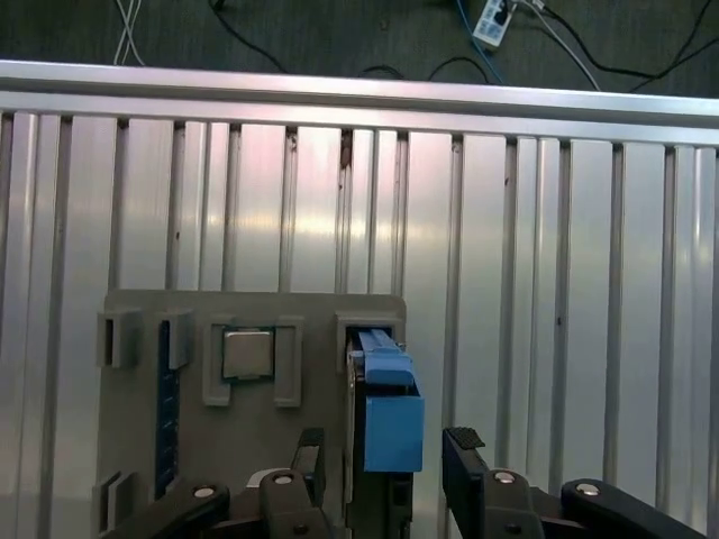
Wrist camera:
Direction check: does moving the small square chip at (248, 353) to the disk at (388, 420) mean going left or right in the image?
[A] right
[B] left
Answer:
[A]
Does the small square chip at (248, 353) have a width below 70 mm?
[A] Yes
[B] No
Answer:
[A]
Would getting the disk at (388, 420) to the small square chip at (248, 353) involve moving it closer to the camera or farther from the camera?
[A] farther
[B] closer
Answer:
[A]
